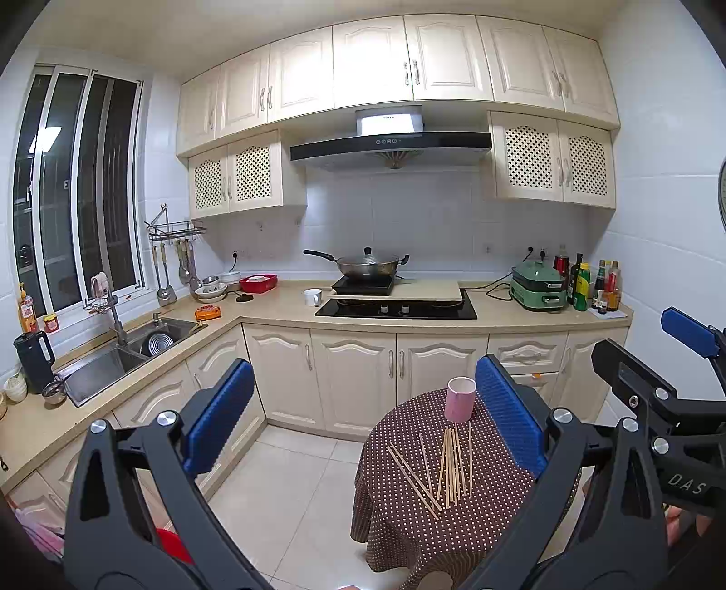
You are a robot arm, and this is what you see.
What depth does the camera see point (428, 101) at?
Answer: About 41.1 in from the camera.
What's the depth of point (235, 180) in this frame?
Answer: The depth is 56.9 in.
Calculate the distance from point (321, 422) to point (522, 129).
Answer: My estimate is 73.6 in.
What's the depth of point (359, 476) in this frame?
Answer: Approximately 22.1 in.
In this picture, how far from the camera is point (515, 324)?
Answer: That's 41.6 in.
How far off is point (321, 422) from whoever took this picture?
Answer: The camera is 56.0 in from point (321, 422).
